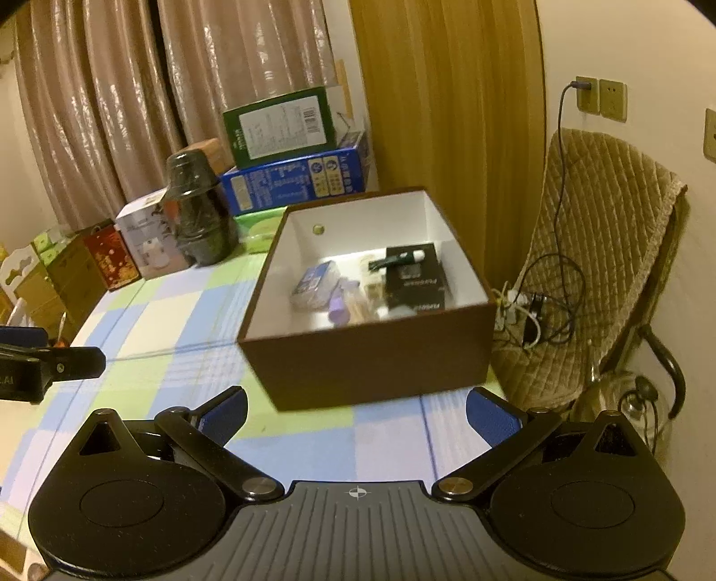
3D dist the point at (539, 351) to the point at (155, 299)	91 centimeters
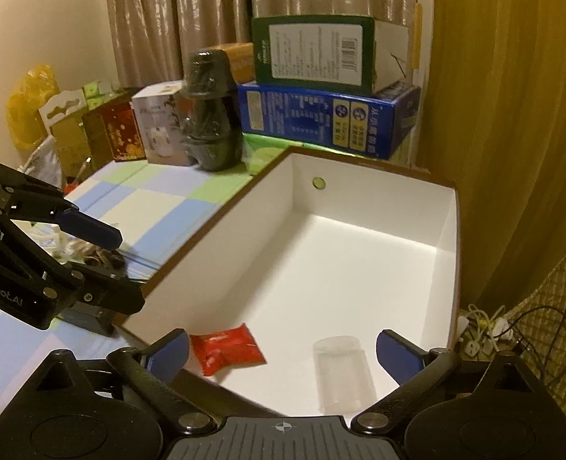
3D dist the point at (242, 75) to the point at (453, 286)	49 centimeters
